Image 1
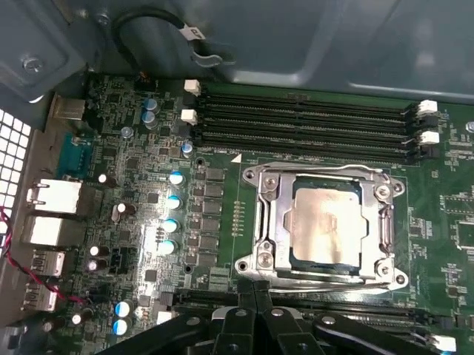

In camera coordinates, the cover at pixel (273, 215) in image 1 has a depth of 17.5 centimetres.
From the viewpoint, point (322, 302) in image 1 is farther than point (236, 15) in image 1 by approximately 2.3 centimetres.
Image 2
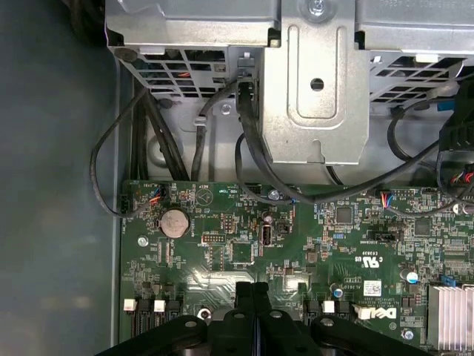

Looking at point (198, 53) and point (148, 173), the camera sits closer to point (198, 53).
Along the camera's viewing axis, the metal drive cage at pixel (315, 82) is 13.7 centimetres out.
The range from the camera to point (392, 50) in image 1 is 15.8 centimetres.
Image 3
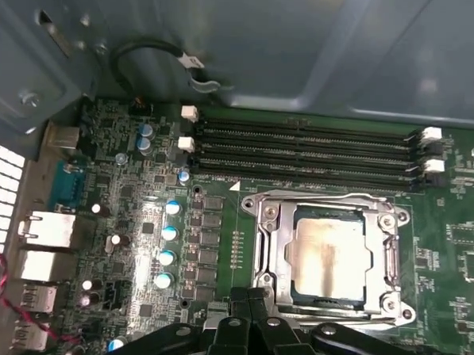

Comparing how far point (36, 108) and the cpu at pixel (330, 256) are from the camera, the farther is the cpu at pixel (330, 256).
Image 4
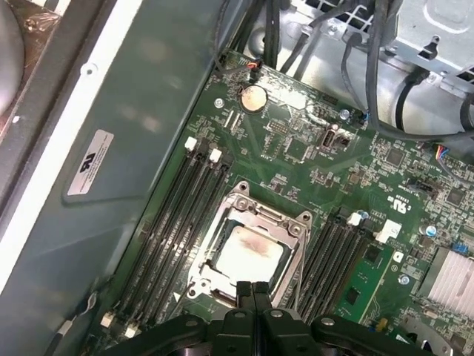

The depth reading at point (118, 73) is 11.3 centimetres.
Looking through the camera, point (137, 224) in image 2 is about 21.4 centimetres away.
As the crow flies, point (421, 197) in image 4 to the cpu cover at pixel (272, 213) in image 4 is 12.2 centimetres.
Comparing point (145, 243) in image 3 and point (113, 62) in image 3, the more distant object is point (145, 243) in image 3.
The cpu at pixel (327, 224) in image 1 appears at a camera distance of 17.2 centimetres.
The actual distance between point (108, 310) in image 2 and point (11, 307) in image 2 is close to 10.1 centimetres.
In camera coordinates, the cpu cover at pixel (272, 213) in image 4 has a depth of 22.8 centimetres.
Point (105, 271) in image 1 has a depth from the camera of 17.2 centimetres.
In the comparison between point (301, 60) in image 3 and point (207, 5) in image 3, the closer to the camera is point (207, 5) in image 3.
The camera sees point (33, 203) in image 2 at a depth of 12.1 centimetres.
